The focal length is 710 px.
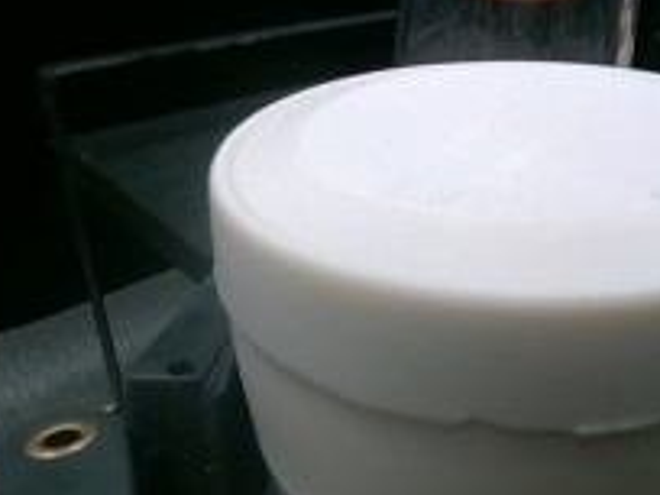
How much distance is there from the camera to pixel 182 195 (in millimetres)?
240

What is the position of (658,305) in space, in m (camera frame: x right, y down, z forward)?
(0.022, 0.004, 0.045)

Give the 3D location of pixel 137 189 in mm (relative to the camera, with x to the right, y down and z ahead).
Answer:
(-63, -20, 245)

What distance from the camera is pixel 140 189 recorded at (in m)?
0.245

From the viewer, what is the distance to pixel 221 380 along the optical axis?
2.84 inches

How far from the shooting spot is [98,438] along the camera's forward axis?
6.7 cm

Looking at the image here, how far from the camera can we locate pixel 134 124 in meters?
0.290

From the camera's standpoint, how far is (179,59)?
11.40 inches

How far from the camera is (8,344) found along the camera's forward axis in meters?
1.239

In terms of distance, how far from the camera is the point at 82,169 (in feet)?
0.893

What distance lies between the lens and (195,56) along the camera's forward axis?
0.295 m

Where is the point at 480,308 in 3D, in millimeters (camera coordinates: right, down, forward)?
(10, 4, 47)
